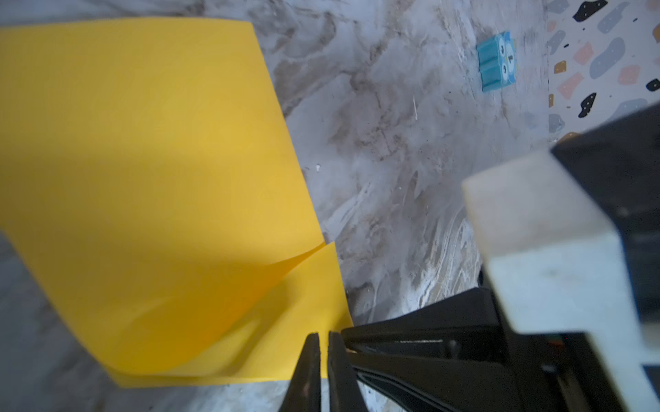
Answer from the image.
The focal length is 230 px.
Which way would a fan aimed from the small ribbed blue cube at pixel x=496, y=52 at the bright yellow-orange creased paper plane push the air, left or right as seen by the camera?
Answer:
left
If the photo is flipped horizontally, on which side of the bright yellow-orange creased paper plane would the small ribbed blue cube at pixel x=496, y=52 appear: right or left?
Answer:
left
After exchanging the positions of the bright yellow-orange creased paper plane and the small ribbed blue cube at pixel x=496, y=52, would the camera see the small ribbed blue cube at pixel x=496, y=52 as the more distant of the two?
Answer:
no
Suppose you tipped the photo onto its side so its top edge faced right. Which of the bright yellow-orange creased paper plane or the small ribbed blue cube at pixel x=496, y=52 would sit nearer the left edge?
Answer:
the bright yellow-orange creased paper plane
